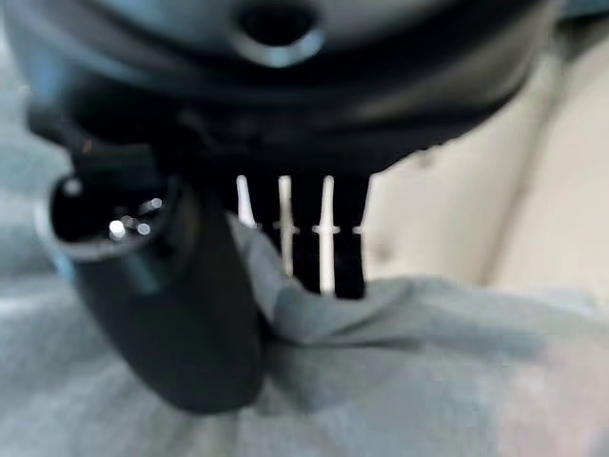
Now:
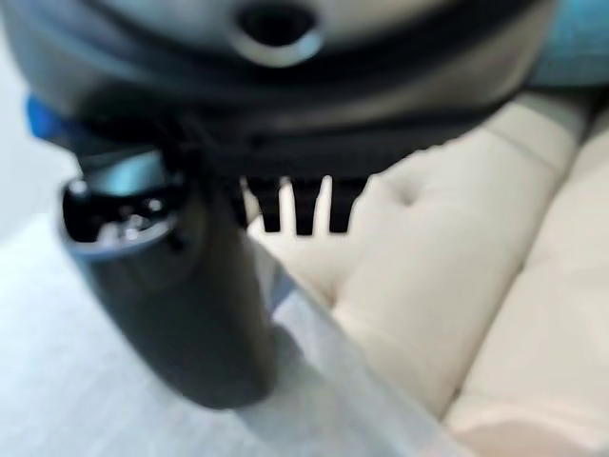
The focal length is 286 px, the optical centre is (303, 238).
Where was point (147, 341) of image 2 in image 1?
on the gripper
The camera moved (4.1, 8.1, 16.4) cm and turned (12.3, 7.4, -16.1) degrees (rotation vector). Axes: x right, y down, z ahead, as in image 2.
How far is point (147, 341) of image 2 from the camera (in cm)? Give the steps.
Same point in image 1: it moves with the camera, so can't triangulate
Estimated depth: about 7.2 cm
